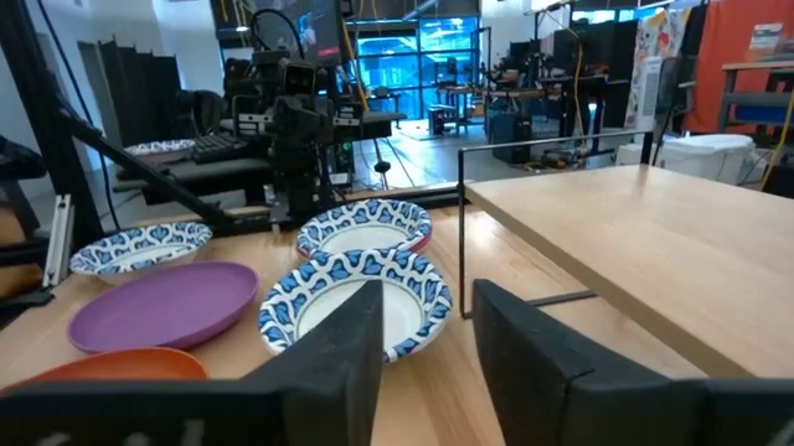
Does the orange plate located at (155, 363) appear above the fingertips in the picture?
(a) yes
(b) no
(b) no
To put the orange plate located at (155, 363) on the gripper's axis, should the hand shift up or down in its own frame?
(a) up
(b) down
(b) down
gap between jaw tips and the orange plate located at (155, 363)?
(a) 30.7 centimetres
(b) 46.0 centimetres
(a) 30.7 centimetres
